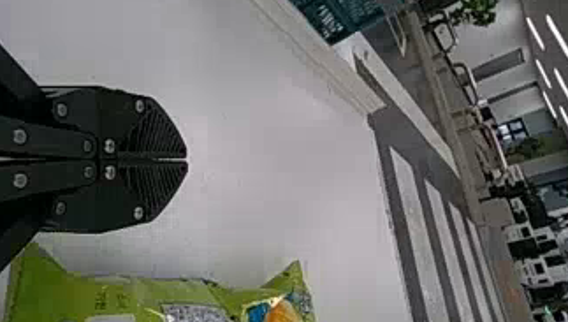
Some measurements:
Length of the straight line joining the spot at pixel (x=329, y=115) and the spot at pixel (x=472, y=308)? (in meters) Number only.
4.22
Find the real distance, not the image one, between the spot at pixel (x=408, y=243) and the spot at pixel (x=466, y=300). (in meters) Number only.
1.49
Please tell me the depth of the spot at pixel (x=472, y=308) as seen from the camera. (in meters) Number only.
3.95
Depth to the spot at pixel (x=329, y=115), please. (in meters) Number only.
0.58
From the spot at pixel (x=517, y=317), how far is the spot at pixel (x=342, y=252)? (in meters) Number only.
6.98
